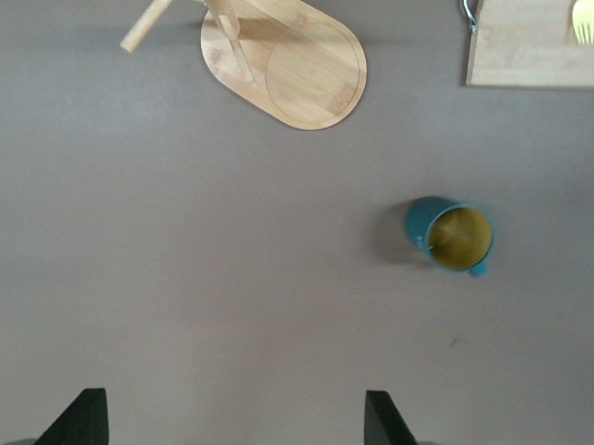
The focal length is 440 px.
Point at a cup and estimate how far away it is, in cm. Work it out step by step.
Pixel: (452, 230)
Edge pixels: (406, 224), (493, 245)
Span in the image = sqrt((493 - 406)^2 + (245 - 224)^2) = 89 px
Real span ≈ 10.9 cm
Depth = focal length * real span / span in the image = 440 * 10.9 / 89 = 53.9 cm
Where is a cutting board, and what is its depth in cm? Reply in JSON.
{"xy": [524, 46], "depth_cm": 53.2}
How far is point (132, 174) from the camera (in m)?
0.601
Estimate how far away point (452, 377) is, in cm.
66.3
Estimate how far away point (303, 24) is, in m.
0.538
